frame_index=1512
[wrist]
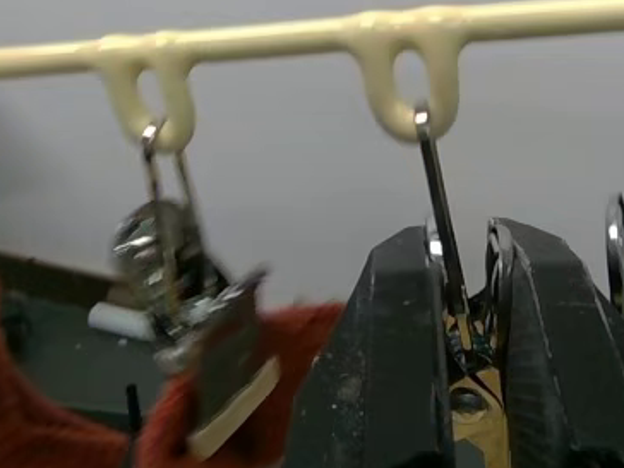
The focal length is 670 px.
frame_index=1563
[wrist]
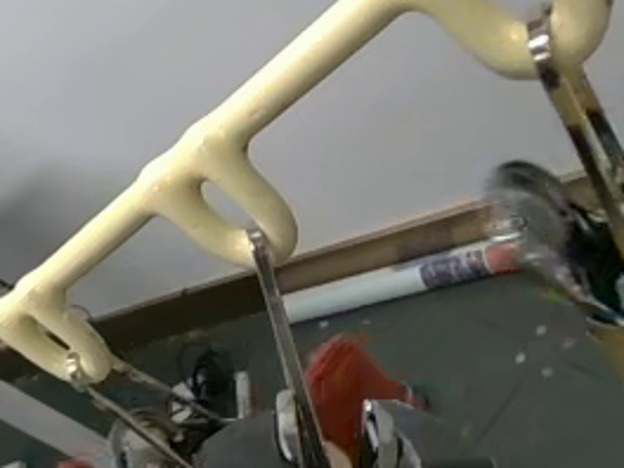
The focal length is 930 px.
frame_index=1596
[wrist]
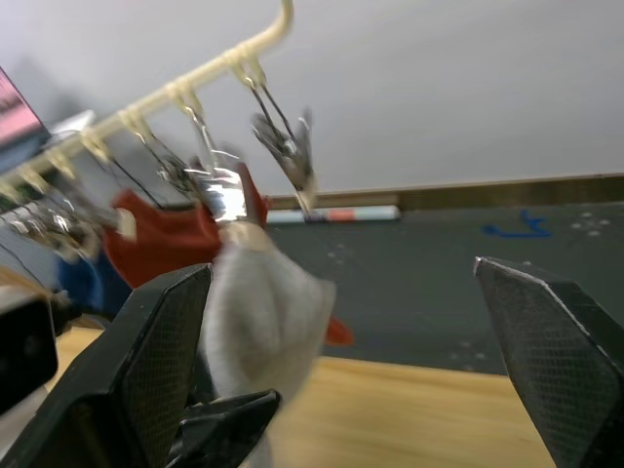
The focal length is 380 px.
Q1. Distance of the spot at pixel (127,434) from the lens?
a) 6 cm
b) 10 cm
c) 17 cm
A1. a

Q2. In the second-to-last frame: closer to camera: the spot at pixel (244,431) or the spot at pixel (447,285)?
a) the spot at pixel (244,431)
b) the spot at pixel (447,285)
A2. a

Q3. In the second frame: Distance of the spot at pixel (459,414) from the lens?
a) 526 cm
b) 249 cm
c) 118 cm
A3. c

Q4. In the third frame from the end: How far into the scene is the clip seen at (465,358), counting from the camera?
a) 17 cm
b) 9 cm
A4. b

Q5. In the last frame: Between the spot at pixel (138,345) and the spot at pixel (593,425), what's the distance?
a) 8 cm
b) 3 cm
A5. a

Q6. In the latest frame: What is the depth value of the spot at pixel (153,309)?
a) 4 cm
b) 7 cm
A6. b

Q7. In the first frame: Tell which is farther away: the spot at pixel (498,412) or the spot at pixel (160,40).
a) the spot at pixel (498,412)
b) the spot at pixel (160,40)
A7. b

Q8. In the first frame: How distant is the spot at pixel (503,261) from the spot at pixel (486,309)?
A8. 1 cm.

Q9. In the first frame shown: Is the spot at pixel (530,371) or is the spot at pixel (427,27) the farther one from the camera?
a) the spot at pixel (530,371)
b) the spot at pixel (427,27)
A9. b

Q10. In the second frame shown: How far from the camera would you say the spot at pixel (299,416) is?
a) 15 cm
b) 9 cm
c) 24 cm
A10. b

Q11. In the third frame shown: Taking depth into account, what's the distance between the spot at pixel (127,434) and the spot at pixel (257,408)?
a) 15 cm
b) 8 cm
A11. b

